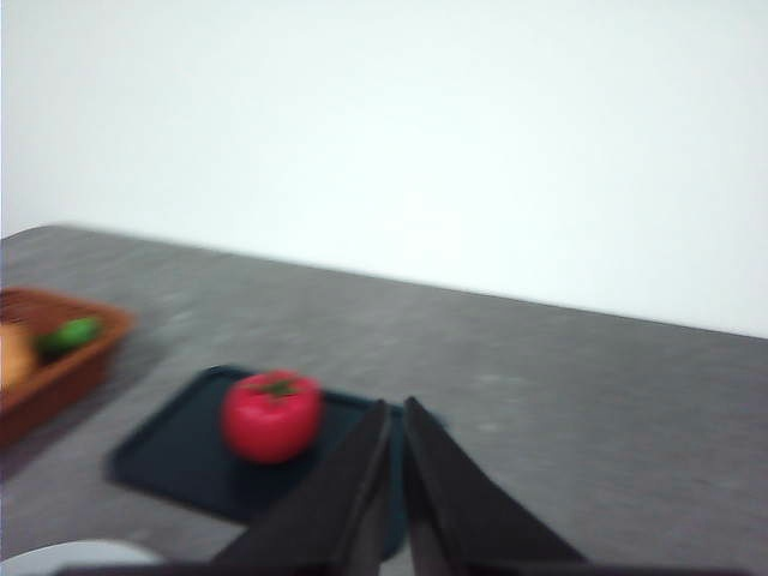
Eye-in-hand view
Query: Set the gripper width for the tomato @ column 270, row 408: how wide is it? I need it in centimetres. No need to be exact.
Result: 8 cm
